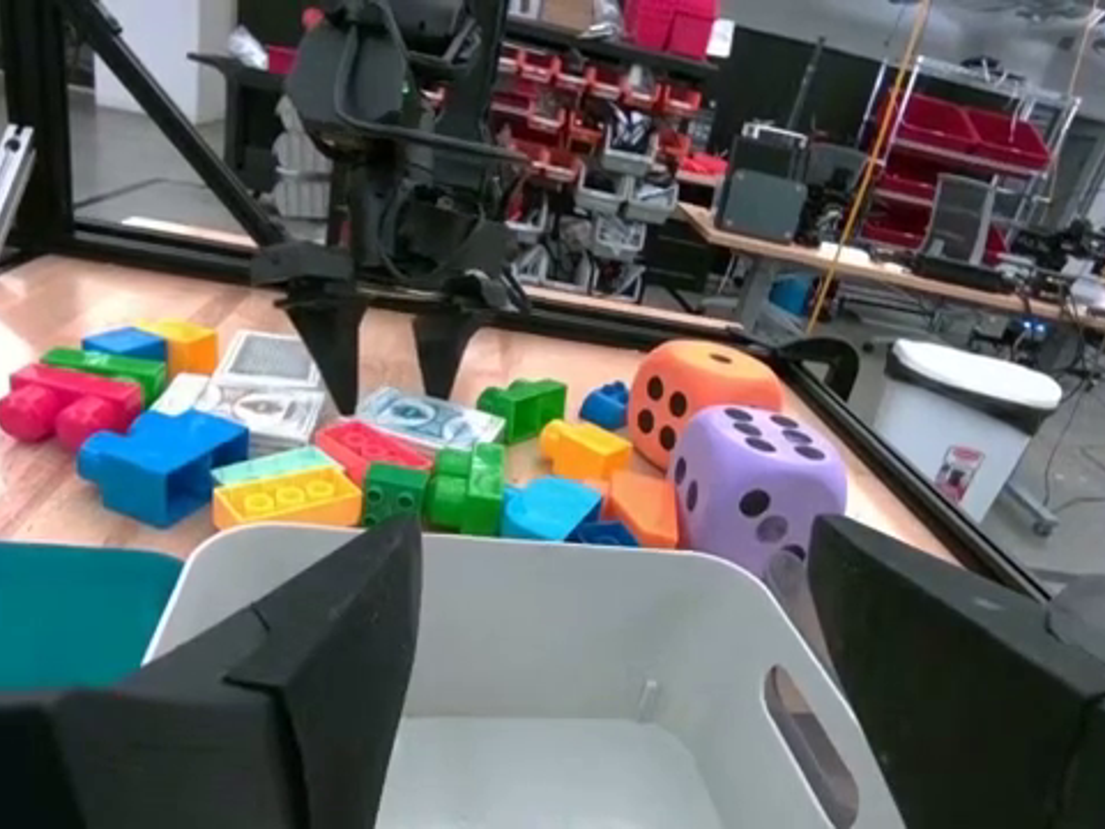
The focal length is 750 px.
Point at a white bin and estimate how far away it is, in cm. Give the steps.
Pixel: (968, 404)
Edge pixels: (886, 364), (1020, 454)
Apparent span = √((1020 - 886)² + (454 - 364)²) = 161 px
Physical span ≈ 43.7 cm
Distance from the camera = focal length × physical span / apparent span = 750 × 43.7 / 161 = 203.6 cm
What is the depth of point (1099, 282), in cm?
251.8
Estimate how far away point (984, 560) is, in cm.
47.4
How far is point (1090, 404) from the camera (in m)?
4.37
